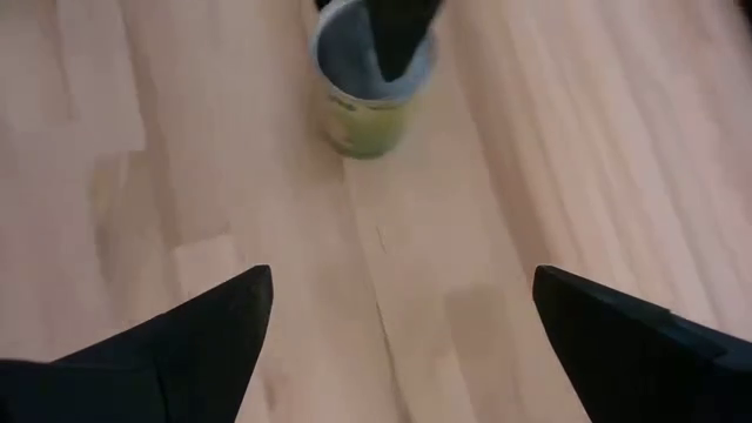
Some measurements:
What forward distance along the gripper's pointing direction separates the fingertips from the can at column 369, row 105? Roughly 0.123m.
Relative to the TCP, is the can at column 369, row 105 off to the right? No
